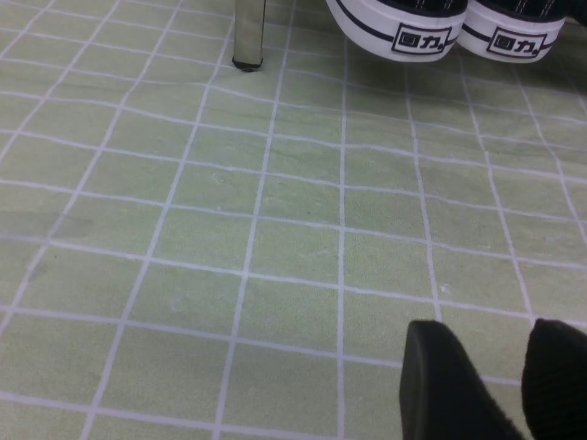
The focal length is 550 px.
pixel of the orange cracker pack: no orange cracker pack in view
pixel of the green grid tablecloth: (188,214)
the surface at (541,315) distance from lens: 28.1 centimetres
